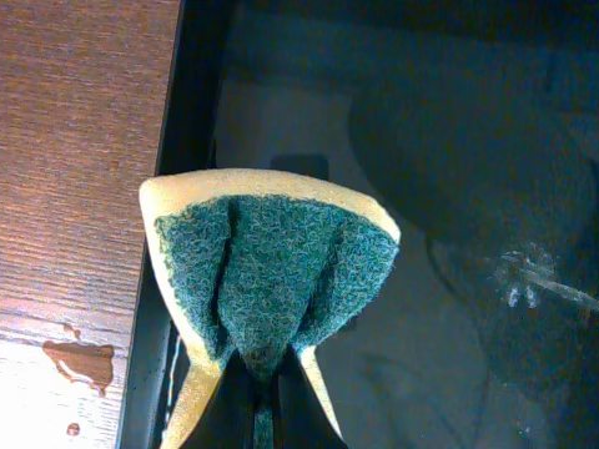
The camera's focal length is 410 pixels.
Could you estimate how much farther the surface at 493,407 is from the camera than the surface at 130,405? approximately 4.1 cm
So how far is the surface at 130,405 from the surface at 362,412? approximately 9.1 cm
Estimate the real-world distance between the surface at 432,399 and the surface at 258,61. approximately 14.9 cm
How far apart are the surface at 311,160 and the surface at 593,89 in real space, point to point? approximately 10.7 cm
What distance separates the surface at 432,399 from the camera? approximately 16.7 cm
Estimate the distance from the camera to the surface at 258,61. approximately 15.2 cm
